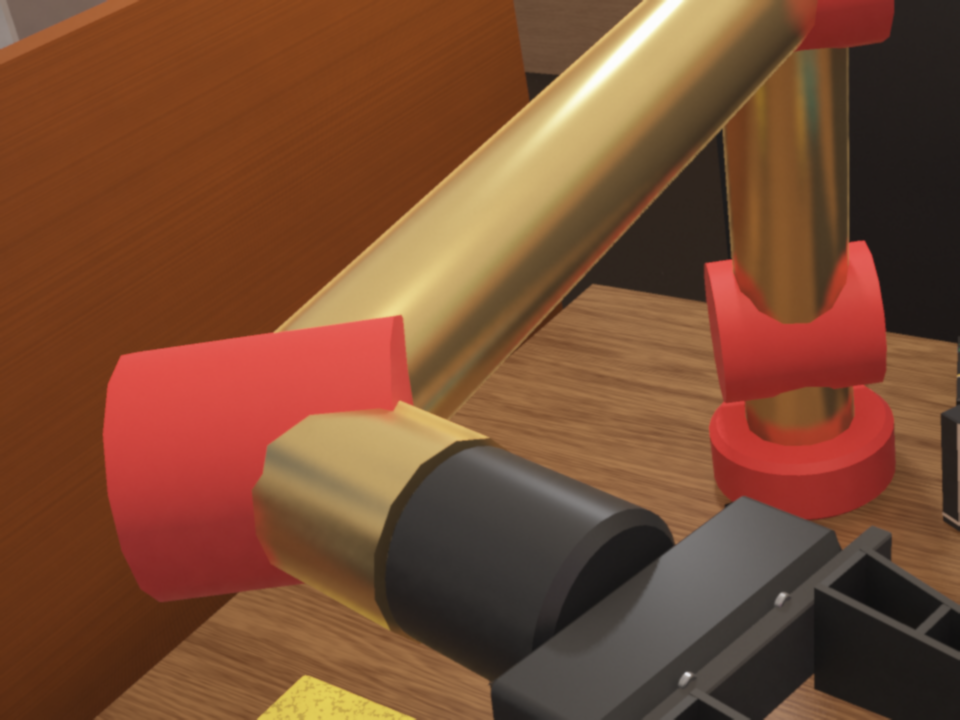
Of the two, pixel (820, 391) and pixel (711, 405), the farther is pixel (711, 405).
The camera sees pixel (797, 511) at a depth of seventy-six centimetres.
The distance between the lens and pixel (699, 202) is two hundred ninety-nine centimetres.
